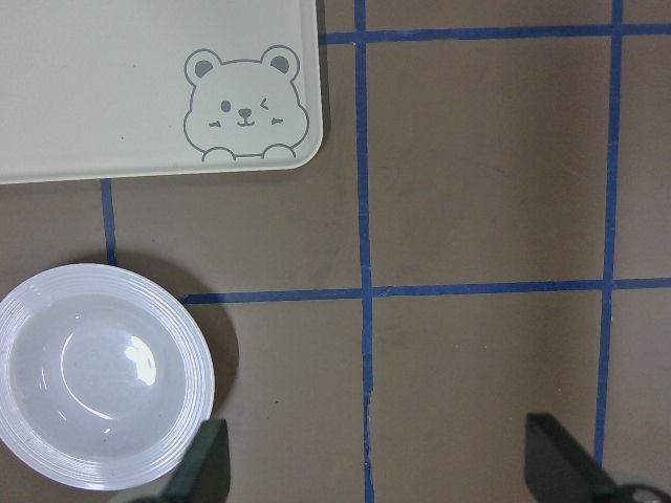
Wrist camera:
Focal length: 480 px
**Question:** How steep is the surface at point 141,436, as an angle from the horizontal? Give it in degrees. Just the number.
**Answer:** 21

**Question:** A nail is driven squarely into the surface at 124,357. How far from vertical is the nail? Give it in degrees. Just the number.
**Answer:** 1

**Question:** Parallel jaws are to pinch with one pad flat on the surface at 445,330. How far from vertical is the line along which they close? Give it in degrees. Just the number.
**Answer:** 0

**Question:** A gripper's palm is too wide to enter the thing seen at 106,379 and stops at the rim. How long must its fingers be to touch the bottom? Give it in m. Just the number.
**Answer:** 0.024

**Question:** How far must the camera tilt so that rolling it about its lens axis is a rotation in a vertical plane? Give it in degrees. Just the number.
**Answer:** 82

